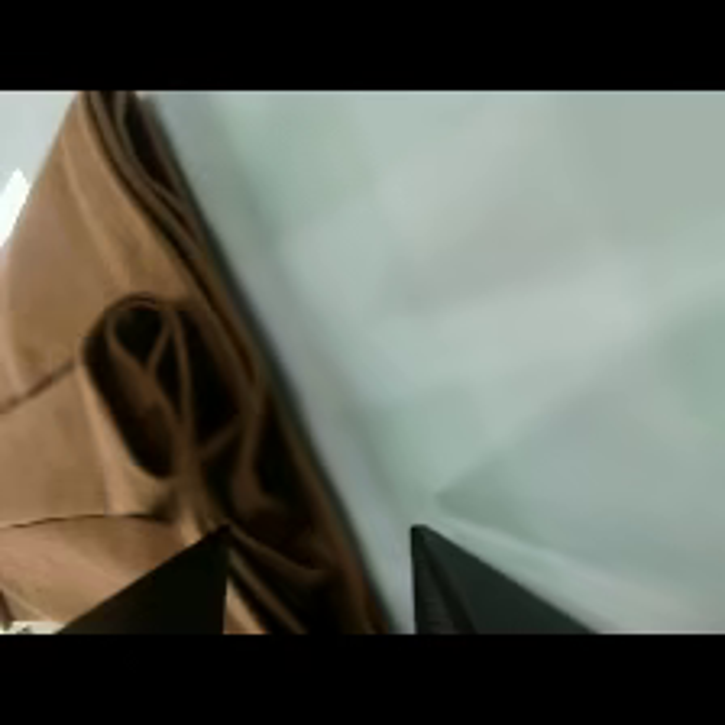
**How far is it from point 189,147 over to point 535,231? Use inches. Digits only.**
4

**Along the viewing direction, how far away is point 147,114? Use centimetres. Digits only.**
20

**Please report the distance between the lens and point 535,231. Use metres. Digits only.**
0.13

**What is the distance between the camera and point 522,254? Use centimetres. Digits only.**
14

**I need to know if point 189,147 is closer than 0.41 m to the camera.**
Yes.

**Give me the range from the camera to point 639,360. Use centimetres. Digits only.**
13

